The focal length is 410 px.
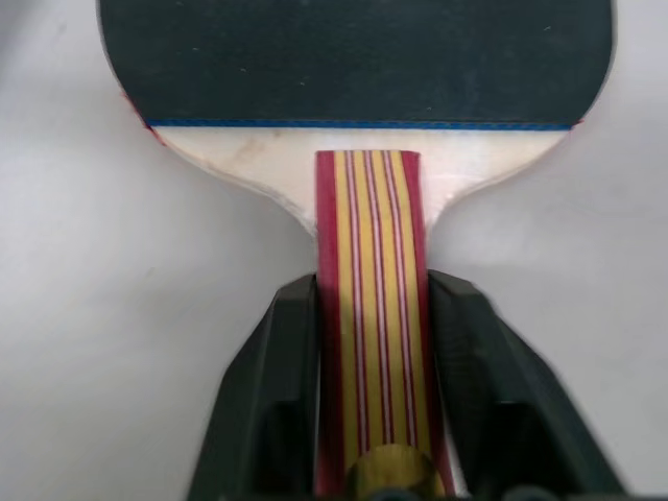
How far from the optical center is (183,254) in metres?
0.110

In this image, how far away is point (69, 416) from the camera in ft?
0.324

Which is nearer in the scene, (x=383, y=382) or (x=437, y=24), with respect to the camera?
(x=383, y=382)

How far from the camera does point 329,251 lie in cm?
8.9

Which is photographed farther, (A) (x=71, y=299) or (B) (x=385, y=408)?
(A) (x=71, y=299)

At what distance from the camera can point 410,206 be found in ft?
0.305

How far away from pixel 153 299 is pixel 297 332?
56mm

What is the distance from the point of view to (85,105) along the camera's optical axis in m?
0.119

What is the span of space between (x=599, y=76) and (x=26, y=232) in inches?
6.40

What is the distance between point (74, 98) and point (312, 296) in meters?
0.097

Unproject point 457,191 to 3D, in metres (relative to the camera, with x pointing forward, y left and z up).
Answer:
(0.101, -0.032, 0.014)

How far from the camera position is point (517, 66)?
0.360 feet

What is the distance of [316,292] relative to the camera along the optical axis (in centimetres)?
8.7

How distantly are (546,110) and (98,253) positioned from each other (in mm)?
126

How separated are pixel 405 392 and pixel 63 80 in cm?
12.8

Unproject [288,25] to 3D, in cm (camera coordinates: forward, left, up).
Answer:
(10.7, 1.1, 5.9)

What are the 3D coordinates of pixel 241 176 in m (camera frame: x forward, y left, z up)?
(0.101, 0.022, 0.018)

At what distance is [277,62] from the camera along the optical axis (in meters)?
0.106

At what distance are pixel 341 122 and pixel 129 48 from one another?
0.187 ft

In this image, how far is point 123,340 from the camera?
0.104m

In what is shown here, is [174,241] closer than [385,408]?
No
